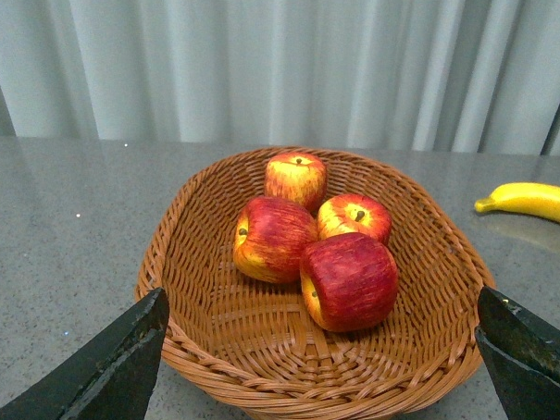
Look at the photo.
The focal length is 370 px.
(1) Tell me if the surface at (283, 354) is farther away than the surface at (208, 279).
Solution: no
(2) distance from camera to the apples near (350, 280)? Measure in mm. Number only.
Solution: 233
(3) What distance is there between the apples near (350, 280) and the surface at (208, 279)? Measure in mm. Number only.
Solution: 133
(4) What's the range from the camera to the surface at (516, 119)? Measure in mm. Number only.
Solution: 650
(5) What's the camera depth reading for the surface at (131, 154)? Measure in mm. Number only.
Solution: 610
(6) The surface at (67, 151) or the surface at (264, 292), farther from camera?
Solution: surface at (67, 151)
(7) Distance of the surface at (477, 10) from the lens? Measure in mm. Number only.
Solution: 579
